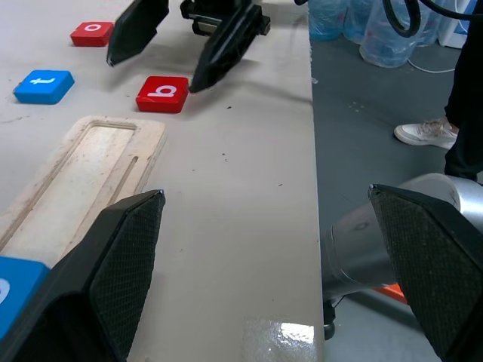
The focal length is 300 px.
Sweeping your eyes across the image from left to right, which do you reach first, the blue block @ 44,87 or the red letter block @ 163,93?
the blue block
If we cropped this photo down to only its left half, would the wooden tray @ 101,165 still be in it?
yes
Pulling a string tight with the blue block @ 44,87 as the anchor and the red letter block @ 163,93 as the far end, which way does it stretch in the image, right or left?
right
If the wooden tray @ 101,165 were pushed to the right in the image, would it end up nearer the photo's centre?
yes
